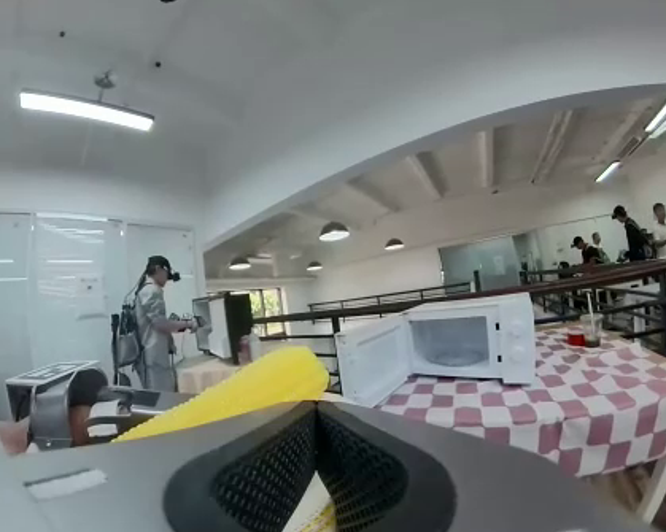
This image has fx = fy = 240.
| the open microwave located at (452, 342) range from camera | 78.2 centimeters |
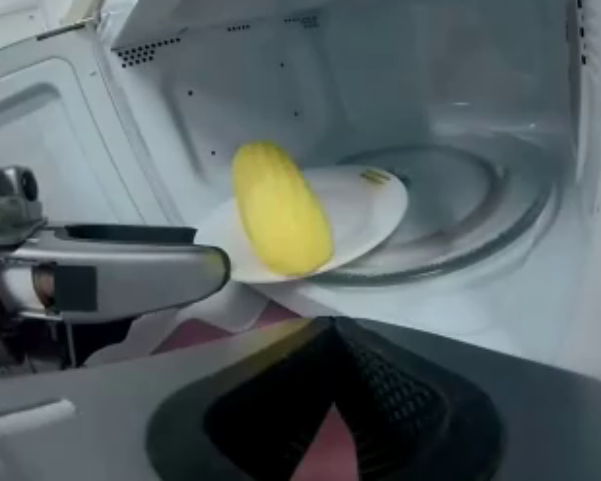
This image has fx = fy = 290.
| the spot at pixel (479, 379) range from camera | 6.9 centimeters |
